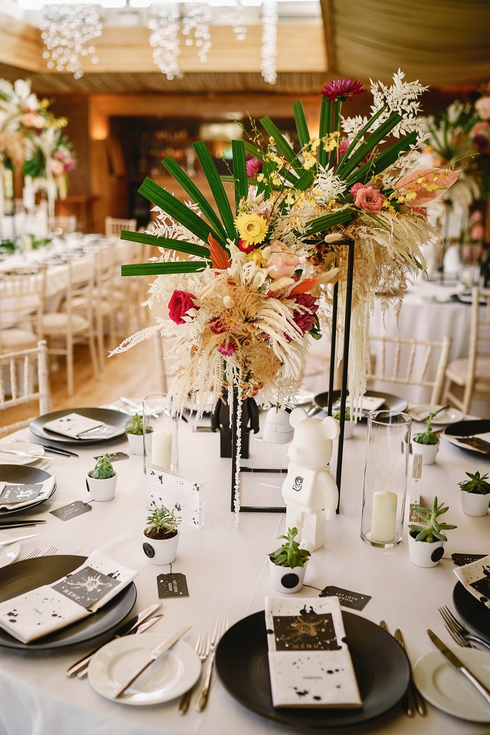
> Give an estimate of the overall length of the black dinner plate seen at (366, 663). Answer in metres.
About 0.30 m.
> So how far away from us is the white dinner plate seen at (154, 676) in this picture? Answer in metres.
About 1.59 m.
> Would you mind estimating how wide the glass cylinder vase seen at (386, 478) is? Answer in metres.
About 0.08 m.
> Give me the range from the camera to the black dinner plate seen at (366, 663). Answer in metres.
About 1.62 m.
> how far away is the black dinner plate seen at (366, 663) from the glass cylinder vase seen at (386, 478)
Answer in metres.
About 0.44 m.
